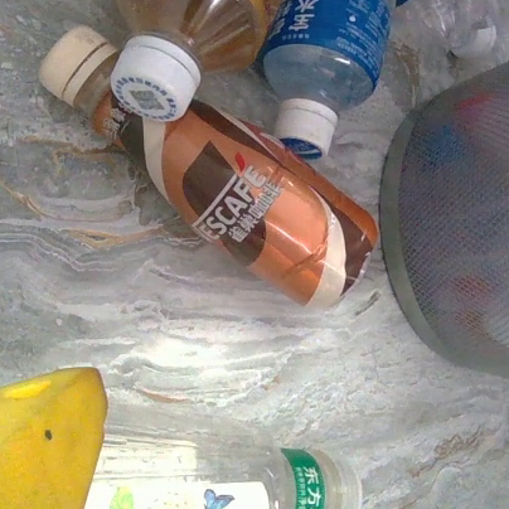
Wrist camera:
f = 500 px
Ignoring sideways offset, the blue-labelled bottle at <329, 30> is ahead of the fingertips along the approach axis by seven inches.
Laterally, the brown Nescafe bottle at <240, 188> lies away from the gripper tips by one inch to the left.
To face the blue-labelled bottle at <329, 30> head-on, the hand should translate zero inches to the right and two inches up.
The axial distance from the jaws to the brown Nescafe bottle at <240, 188> is five inches.
